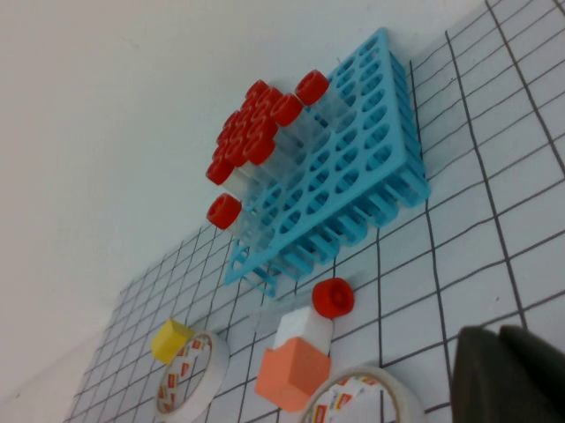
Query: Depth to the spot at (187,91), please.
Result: 64.4 centimeters.
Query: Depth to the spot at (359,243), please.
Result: 43.6 centimeters.
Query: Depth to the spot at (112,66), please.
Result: 63.0 centimeters.
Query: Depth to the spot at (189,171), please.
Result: 72.8 centimeters.
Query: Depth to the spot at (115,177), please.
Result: 74.3 centimeters.
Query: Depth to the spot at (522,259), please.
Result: 30.6 centimeters.
